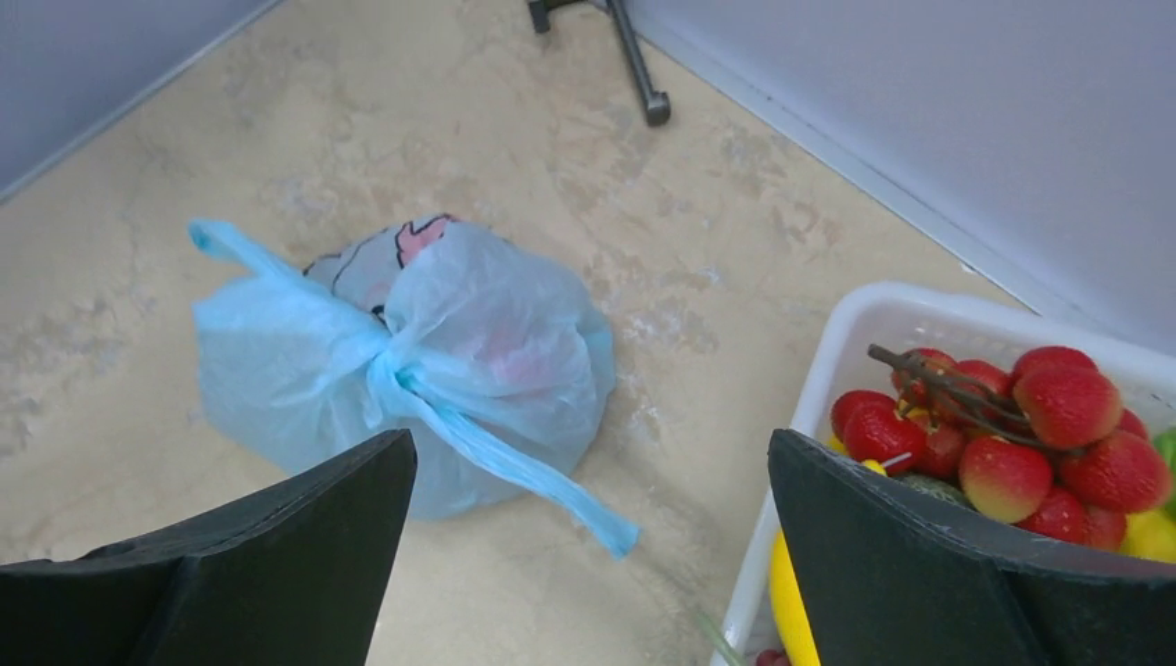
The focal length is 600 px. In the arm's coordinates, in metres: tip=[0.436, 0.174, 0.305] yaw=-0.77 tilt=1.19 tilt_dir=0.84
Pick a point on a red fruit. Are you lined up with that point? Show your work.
Red fruit: at (1117, 475)
Going straight down, the gripper lands at: (629, 522)
Gap right in the picture ≈ 0.226 m
Gap up in the picture ≈ 0.012 m
Picture right, in the arm's axes = (cos(yaw), sin(yaw)) = (cos(-0.77), sin(-0.77)) = (0.718, -0.696)
Picture up, in the arm's axes = (-sin(yaw), cos(yaw)) = (0.696, 0.718)
Move = gap right * picture right + gap up * picture up = 0.226 * (0.718, -0.696) + 0.012 * (0.696, 0.718) = (0.171, -0.149) m
Target = tip + move = (0.436, 0.174) + (0.171, -0.149) = (0.607, 0.025) m
Distance to move = sqrt(0.171^2 + (-0.149)^2) = 0.227 m
Lined up (within 0.02 m)? 0.227 >= 0.02, so no
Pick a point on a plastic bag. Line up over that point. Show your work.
Plastic bag: at (459, 353)
Going straight down, the gripper lands at: (629, 522)
Gap right in the picture ≈ -0.095 m
Gap up in the picture ≈ 0.091 m
Picture right, in the arm's axes = (cos(yaw), sin(yaw)) = (cos(-0.77), sin(-0.77)) = (0.718, -0.696)
Picture up, in the arm's axes = (-sin(yaw), cos(yaw)) = (0.696, 0.718)
Move = gap right * picture right + gap up * picture up = -0.095 * (0.718, -0.696) + 0.091 * (0.696, 0.718) = (-0.005, 0.131) m
Target = tip + move = (0.436, 0.174) + (-0.005, 0.131) = (0.431, 0.305) m
Distance to move = sqrt((-0.005)^2 + 0.131^2) = 0.131 m
Lined up already (within 0.02 m)? 0.131 >= 0.02, so no
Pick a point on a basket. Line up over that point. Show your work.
Basket: at (896, 315)
Going straight down, the gripper lands at: (629, 522)
Gap right in the picture ≈ 0.162 m
Gap up in the picture ≈ 0.115 m
Picture right, in the arm's axes = (cos(yaw), sin(yaw)) = (cos(-0.77), sin(-0.77)) = (0.718, -0.696)
Picture up, in the arm's axes = (-sin(yaw), cos(yaw)) = (0.696, 0.718)
Move = gap right * picture right + gap up * picture up = 0.162 * (0.718, -0.696) + 0.115 * (0.696, 0.718) = (0.196, -0.030) m
Target = tip + move = (0.436, 0.174) + (0.196, -0.030) = (0.632, 0.144) m
Distance to move = sqrt(0.196^2 + (-0.030)^2) = 0.198 m
Lined up already (within 0.02 m)? 0.198 >= 0.02, so no
